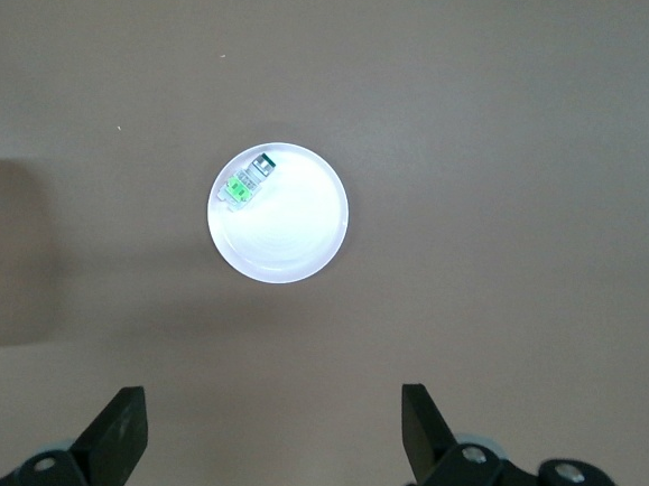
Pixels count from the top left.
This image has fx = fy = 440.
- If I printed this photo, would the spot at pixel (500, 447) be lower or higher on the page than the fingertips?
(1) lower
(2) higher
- (1) lower
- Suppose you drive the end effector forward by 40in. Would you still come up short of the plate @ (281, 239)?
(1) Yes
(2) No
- (2) No
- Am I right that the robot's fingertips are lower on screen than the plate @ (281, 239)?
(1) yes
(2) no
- (1) yes
